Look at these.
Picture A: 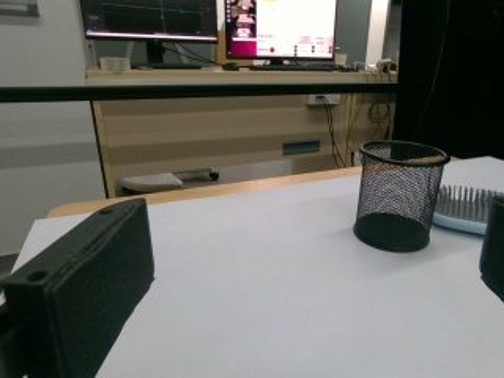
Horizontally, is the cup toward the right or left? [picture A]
right

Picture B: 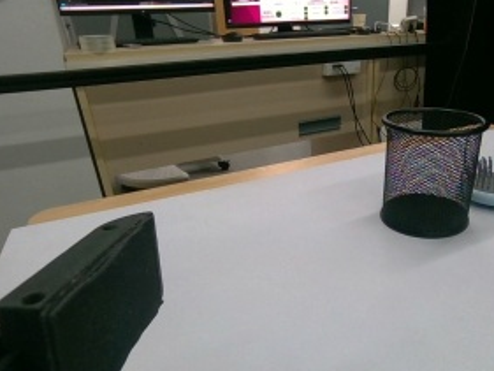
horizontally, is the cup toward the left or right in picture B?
right

